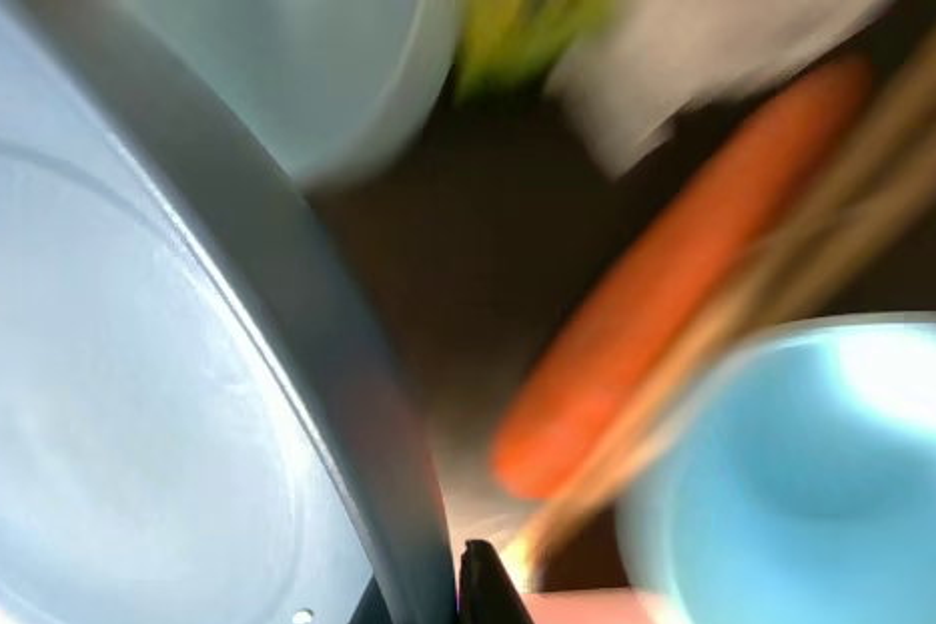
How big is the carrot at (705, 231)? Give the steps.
True span ≈ 14.7 cm
Edges: (502, 481), (846, 58)
Span in the image = √((846 - 502)² + (481 - 58)²) = 545 px
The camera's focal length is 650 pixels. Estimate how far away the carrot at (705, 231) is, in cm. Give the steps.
Distance from the camera = focal length · true span / span in the image = 650 · 14.7 / 545 = 17.5 cm
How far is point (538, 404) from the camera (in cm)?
19.2
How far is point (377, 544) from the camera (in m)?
0.071
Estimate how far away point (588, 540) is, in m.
0.214
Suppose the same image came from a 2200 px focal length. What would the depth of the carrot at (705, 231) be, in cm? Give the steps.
Distance from the camera = focal length · true span / span in the image = 2200 · 14.7 / 545 = 59.3 cm
